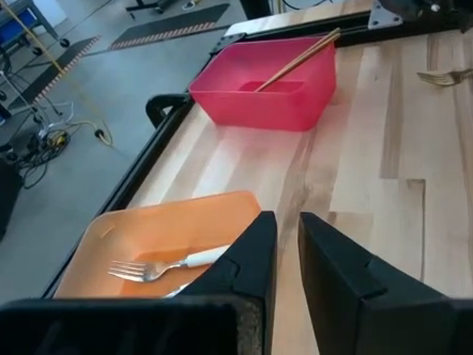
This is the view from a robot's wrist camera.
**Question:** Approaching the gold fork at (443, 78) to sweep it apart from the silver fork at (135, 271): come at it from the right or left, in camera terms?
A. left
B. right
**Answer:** A.

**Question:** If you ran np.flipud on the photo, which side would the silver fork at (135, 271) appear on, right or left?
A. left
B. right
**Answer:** A.

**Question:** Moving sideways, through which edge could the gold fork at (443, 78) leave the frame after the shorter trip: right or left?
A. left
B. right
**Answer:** B.

